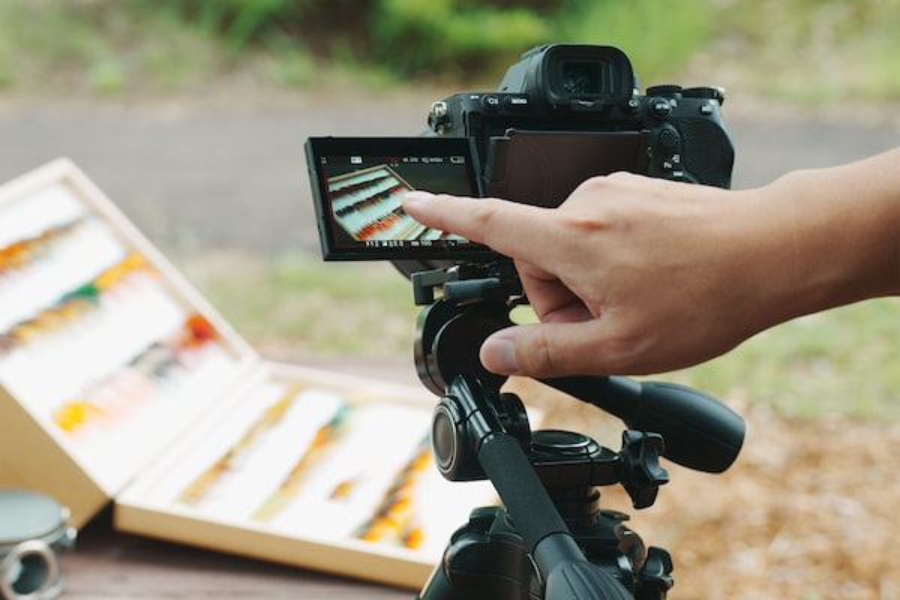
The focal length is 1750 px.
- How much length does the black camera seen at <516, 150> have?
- About 197 mm
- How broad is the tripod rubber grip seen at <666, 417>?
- About 35 mm
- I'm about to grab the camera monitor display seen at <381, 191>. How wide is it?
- About 75 mm
